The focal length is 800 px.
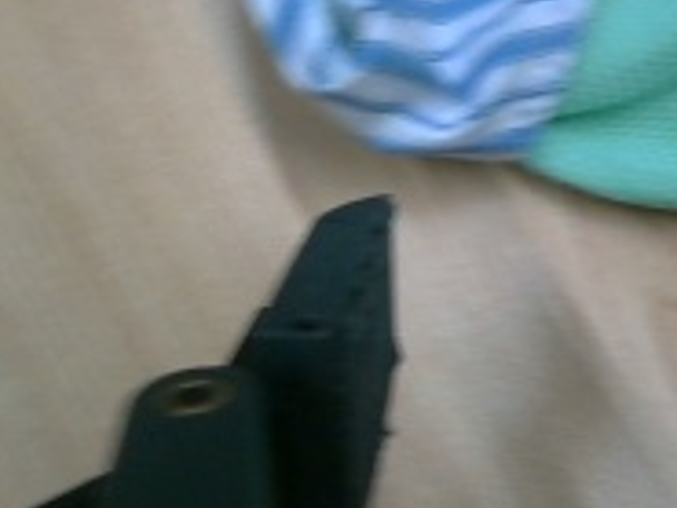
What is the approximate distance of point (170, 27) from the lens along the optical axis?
153 millimetres

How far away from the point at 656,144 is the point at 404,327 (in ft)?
0.186

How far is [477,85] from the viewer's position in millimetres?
125

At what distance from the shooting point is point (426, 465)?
13.0 centimetres

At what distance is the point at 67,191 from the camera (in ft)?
0.476

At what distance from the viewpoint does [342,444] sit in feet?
0.244

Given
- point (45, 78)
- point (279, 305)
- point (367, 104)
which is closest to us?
point (279, 305)

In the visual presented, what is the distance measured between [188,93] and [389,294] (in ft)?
0.242

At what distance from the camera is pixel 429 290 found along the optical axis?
138 mm

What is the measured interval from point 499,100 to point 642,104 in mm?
32

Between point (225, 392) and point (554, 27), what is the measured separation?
0.088 metres

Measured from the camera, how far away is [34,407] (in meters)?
0.136

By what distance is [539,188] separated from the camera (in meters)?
0.143

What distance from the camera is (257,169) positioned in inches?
5.72

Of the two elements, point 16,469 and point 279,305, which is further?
point 16,469

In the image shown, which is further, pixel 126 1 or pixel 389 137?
pixel 126 1

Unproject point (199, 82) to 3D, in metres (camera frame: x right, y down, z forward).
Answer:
(-0.025, -0.032, 0.150)

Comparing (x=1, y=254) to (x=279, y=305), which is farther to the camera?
(x=1, y=254)

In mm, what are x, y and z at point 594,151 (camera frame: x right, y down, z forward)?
(46, -19, 138)

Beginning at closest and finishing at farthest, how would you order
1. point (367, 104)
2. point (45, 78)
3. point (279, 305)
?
point (279, 305) → point (367, 104) → point (45, 78)

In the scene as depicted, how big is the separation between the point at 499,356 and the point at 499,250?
0.019 metres

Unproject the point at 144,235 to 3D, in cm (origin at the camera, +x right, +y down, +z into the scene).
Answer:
(-3.2, -0.3, 14.3)

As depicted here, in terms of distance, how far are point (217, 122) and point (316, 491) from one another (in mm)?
87
